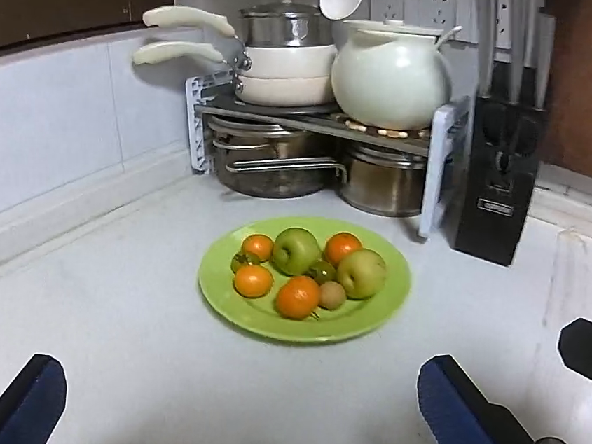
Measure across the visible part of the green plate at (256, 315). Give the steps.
Physical span ≈ 21.9 cm
Edges: (198, 279), (410, 279)
Span in the image = 410 − 198 = 212 px
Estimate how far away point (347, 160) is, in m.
0.59
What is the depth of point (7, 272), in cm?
49.1
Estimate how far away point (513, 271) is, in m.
0.45
